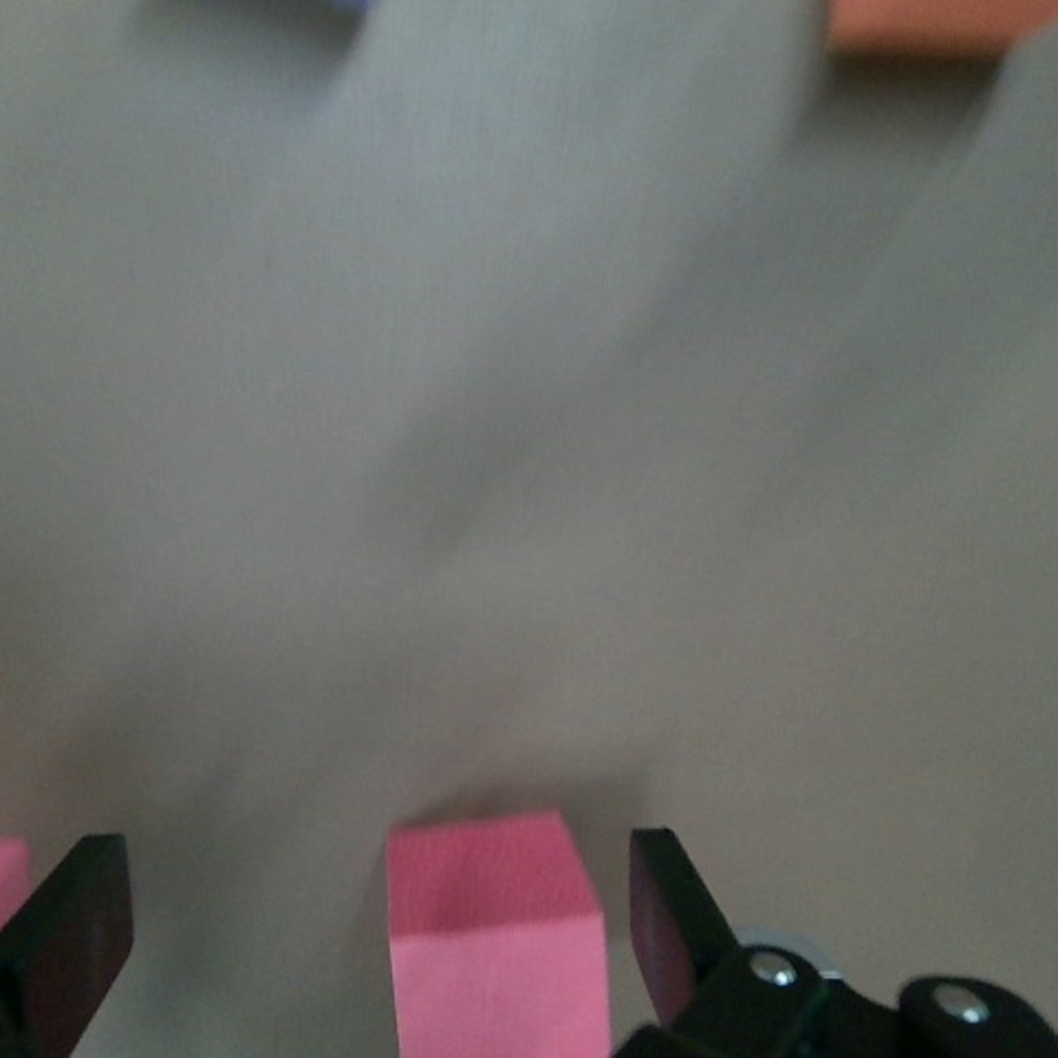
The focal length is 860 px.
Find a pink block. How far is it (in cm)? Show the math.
Location: (492, 904)
Edges: (390, 942), (602, 934)
Span in pixels = sqrt((602 - 390)^2 + (942 - 934)^2) = 212 px
Real span: about 5.7 cm
Distance = focal length * real span / span in pixels = 860 * 5.7 / 212 = 23.1 cm
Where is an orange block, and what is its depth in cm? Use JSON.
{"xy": [977, 34], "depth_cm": 25.1}
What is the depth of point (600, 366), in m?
0.269
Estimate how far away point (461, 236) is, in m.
0.261
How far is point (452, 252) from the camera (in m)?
0.261
